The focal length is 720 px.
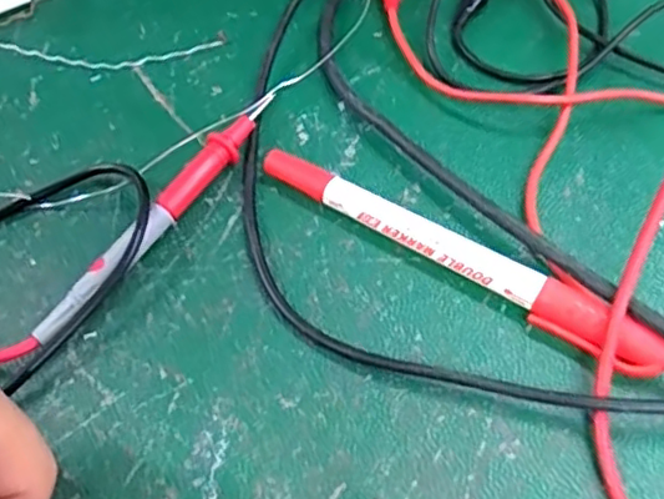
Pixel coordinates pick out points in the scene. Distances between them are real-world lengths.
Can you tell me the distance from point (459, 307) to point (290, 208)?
0.216 feet

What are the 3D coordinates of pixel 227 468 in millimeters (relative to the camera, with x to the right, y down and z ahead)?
(-29, 60, 199)

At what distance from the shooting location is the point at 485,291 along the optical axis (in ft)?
0.72

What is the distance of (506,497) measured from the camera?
0.621ft

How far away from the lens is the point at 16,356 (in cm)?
21.4

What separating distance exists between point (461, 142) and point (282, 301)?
8.6 centimetres

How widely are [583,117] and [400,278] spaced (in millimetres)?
93

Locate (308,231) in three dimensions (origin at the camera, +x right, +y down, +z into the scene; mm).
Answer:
(-8, -6, 237)

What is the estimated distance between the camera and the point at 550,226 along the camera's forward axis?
23.2 cm

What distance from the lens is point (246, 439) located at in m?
0.20

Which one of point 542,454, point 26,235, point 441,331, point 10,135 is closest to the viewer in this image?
point 542,454

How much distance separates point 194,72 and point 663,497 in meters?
0.21

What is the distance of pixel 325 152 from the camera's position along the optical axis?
254 mm

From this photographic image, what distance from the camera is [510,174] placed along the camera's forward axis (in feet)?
0.80

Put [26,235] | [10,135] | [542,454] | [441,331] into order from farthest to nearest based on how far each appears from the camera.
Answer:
1. [10,135]
2. [26,235]
3. [441,331]
4. [542,454]

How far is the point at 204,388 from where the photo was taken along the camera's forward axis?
21.1cm

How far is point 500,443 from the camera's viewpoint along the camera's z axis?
0.646 feet

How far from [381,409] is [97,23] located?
0.20 metres

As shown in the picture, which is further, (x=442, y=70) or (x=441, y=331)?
(x=442, y=70)

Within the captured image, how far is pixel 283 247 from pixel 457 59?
0.10m

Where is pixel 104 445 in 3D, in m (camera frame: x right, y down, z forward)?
(-0.065, 0.056, 0.205)

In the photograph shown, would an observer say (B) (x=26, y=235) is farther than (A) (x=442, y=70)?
No
